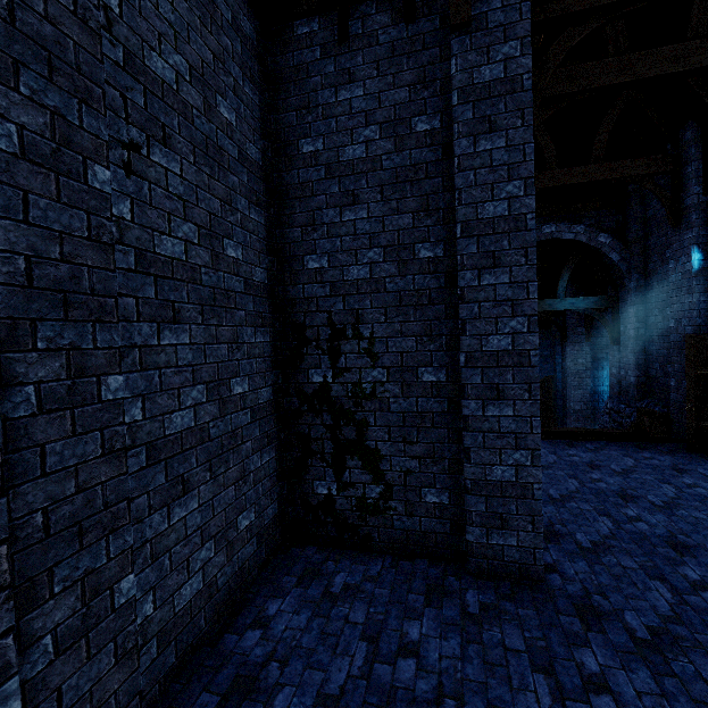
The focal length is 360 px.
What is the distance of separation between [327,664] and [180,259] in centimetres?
384

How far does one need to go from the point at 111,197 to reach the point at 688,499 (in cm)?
873

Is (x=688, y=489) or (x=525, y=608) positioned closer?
(x=525, y=608)

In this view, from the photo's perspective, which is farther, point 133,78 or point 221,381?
point 221,381

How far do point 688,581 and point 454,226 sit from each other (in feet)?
15.8

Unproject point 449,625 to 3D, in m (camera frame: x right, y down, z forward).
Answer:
(0.94, 2.66, 3.59)

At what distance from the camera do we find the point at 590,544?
482 centimetres

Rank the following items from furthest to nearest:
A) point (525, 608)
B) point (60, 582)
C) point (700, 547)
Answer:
point (700, 547) > point (525, 608) > point (60, 582)

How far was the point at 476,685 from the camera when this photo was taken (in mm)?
2965

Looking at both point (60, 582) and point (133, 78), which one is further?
point (133, 78)

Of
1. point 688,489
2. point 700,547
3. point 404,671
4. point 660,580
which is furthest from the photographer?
point 688,489

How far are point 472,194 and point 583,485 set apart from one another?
18.7 ft

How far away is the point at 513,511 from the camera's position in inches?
163

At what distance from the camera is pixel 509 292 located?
158 inches

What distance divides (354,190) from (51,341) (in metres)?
3.72

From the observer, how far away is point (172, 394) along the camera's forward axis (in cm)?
320

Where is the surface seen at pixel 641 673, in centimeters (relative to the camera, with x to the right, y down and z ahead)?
(237, 263, 300)

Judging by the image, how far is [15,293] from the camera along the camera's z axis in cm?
208

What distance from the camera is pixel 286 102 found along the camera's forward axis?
4.92 metres

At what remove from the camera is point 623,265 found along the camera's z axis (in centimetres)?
1124

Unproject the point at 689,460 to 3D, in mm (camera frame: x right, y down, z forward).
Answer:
(7095, 2251, 7653)

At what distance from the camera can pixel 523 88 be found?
3.89 m

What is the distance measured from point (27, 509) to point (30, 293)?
4.11 feet
